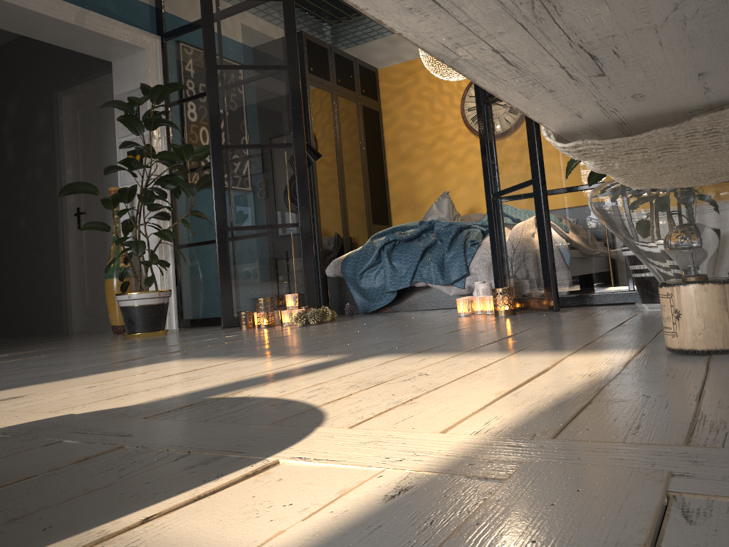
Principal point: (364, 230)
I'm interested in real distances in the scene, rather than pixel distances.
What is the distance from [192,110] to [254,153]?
0.99 metres

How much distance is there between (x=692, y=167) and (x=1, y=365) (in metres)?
2.96

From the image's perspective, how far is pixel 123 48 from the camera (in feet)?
16.3

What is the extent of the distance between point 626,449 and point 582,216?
2812 mm

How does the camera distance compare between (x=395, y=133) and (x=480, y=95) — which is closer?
(x=480, y=95)

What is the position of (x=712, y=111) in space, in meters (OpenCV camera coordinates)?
(0.31, -0.11, 0.56)

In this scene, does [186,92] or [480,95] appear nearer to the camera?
[480,95]

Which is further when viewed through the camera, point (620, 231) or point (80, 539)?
point (620, 231)

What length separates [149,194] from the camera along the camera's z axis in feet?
14.0

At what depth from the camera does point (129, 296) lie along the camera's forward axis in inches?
160

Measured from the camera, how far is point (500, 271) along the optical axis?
11.8 ft

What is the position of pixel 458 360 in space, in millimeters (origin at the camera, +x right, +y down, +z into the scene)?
(250, 344, 1672)

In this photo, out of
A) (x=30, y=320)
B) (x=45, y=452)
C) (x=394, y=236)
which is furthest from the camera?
(x=30, y=320)

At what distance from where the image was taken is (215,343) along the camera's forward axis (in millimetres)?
2982

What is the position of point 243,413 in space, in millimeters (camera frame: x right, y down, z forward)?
(-229, 346, 1190)

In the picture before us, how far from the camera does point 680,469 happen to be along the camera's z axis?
663 mm

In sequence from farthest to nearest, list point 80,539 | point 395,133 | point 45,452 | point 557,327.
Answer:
point 395,133 → point 557,327 → point 45,452 → point 80,539

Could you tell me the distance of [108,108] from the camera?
5.81 m

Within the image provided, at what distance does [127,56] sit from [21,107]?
1.94 metres

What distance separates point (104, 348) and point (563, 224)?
257cm

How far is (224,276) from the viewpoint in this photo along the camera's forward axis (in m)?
4.13

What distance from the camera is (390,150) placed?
23.1 feet

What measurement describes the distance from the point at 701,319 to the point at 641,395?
0.45 metres
